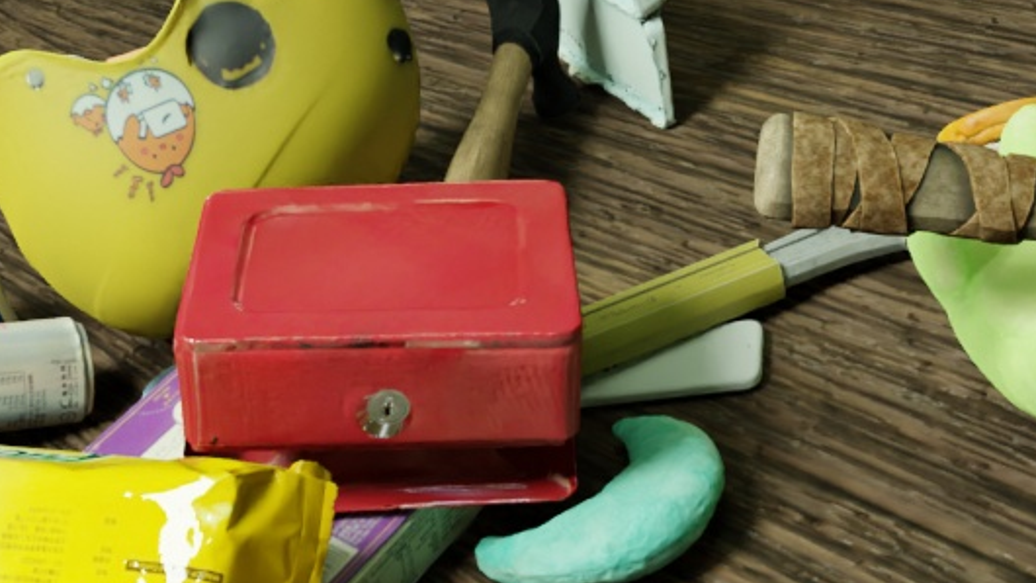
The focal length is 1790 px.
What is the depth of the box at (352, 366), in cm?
71.7
